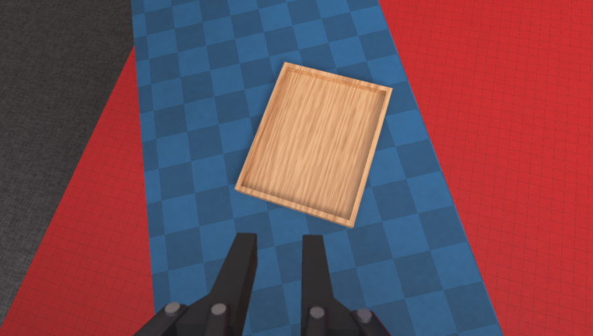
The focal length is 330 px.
Could you work out the distance between the spot at pixel [27, 73] and the tray at pixel [315, 143] (mm)? Just the number.
Answer: 1652
Say whether the tray at pixel [315, 143] is located less than 200 mm from the camera that shot this.
Answer: no
Let me know the depth of the spot at pixel [137, 113]. Give it in mm. Just the number.
Answer: 410
Of the spot at pixel [88, 109] and the spot at pixel [310, 54], which is a longer way from the camera?
Answer: spot at pixel [88, 109]
